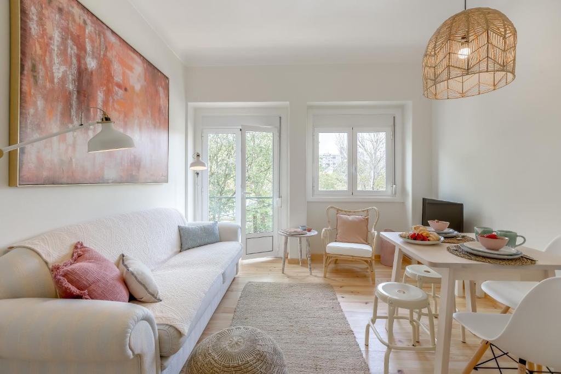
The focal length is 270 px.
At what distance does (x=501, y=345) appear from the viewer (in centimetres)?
118

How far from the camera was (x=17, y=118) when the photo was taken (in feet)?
4.92

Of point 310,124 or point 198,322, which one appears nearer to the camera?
point 198,322

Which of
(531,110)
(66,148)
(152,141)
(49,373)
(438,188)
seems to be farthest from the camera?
(438,188)

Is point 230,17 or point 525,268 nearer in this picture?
point 525,268

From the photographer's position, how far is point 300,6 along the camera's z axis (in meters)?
2.77

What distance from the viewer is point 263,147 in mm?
4199

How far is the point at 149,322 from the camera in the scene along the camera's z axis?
131cm

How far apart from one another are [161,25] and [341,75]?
245cm

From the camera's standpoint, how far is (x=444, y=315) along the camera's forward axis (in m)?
1.47

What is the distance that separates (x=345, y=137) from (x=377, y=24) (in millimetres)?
1650

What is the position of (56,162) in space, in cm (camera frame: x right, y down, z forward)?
(-147, -16, 176)

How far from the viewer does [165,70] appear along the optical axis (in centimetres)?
338

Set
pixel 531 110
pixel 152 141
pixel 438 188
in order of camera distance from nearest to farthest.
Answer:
1. pixel 531 110
2. pixel 152 141
3. pixel 438 188

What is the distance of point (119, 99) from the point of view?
2355 millimetres

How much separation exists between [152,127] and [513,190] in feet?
11.9

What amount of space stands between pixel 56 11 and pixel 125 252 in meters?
1.70

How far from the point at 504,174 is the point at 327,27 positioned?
95.7 inches

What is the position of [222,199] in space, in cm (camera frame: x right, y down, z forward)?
(-95, 20, 440)

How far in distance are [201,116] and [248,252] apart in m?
2.29

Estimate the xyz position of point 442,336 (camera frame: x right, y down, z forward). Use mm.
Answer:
(884, 817, 1467)

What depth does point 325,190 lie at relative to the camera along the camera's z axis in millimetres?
4371
